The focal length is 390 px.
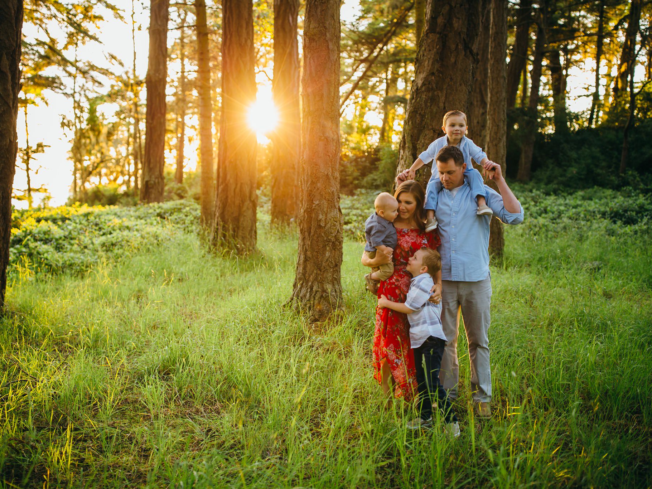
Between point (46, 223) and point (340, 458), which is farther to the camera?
point (46, 223)

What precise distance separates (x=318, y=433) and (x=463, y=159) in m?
2.22

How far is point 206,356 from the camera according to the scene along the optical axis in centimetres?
352

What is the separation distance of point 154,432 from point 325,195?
272cm

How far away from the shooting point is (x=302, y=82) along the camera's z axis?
175 inches

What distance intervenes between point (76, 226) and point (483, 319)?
914cm

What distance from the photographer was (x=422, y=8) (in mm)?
9788

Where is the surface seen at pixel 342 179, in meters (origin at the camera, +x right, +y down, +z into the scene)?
(0.91, -3.63, 22.04)

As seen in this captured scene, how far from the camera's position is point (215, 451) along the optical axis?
244 centimetres

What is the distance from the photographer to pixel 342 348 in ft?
12.3

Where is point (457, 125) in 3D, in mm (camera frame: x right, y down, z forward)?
(1031, -939, 3116)

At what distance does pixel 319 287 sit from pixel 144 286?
2836 millimetres

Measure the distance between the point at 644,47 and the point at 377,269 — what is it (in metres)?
18.0

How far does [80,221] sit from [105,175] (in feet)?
112

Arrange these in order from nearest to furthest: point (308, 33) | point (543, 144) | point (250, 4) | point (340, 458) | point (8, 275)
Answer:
point (340, 458), point (308, 33), point (8, 275), point (250, 4), point (543, 144)

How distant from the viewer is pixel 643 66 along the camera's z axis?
77.5 feet

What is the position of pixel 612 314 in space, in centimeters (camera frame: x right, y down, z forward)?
(335, 82, 467)

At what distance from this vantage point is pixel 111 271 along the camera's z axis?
20.7 ft

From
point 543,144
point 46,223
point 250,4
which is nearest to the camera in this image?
point 250,4

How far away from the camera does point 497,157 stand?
26.6ft

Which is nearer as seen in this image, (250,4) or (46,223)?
(250,4)

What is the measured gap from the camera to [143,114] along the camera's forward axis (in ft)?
76.6

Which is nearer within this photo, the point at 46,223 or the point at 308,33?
the point at 308,33
